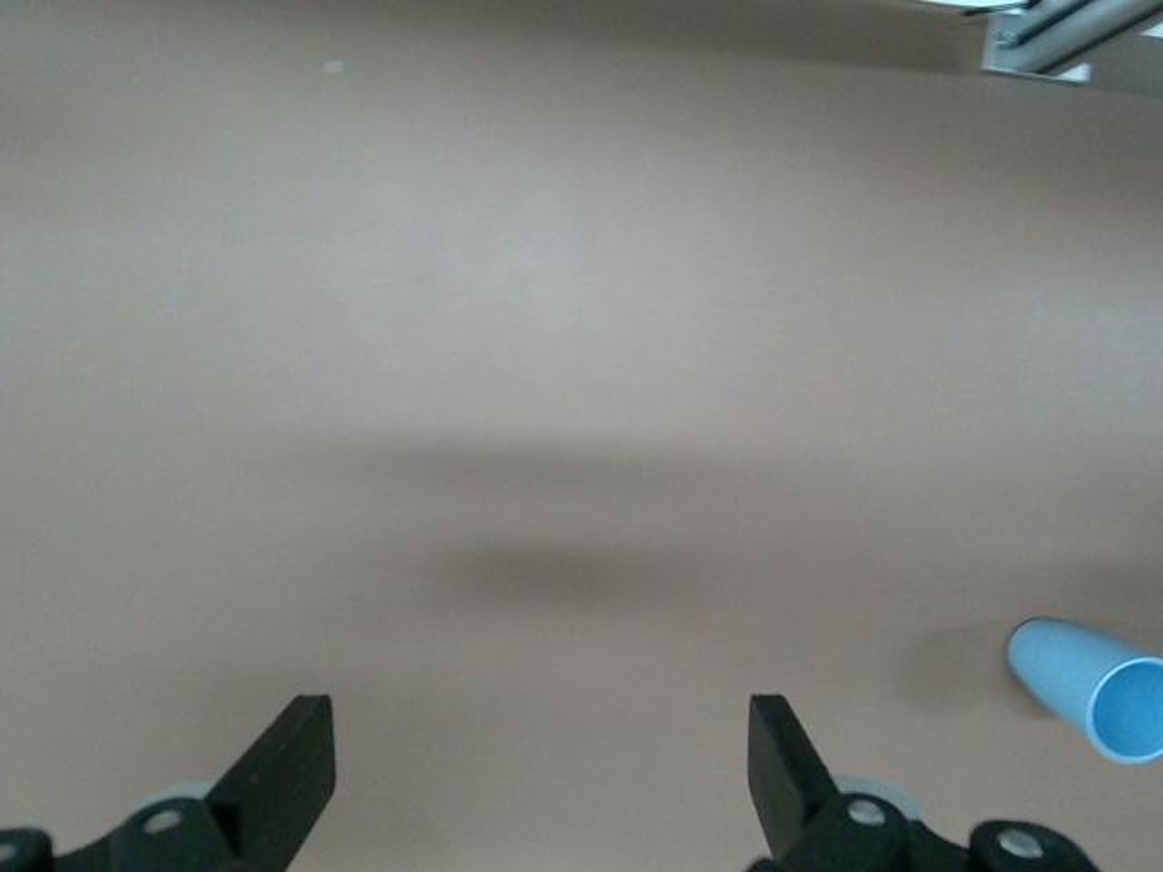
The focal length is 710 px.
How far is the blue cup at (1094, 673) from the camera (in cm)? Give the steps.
Actual span ≈ 7.2 cm
Edges: (1074, 726), (1109, 638)
Span in the image = sqrt((1109 - 1074)^2 + (726 - 638)^2) = 95 px
Depth = focal length * actual span / span in the image = 710 * 7.2 / 95 = 53.8 cm
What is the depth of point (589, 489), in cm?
53.9
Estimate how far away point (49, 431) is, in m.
0.498
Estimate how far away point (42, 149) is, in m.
0.467
